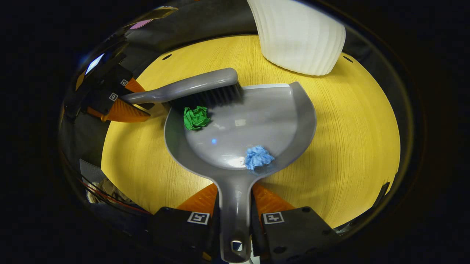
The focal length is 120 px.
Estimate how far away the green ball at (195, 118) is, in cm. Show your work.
Actual size ≈ 3.9 cm
Edge pixels: (183, 119), (209, 117)
Size in pixels = √((209 − 183)² + (119 − 117)²) = 26 px
Distance = focal length × actual size / size in pixels = 120 × 3.9 / 26 = 18.0 cm
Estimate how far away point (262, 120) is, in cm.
16.7
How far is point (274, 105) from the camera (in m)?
0.17
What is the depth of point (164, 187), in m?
0.15
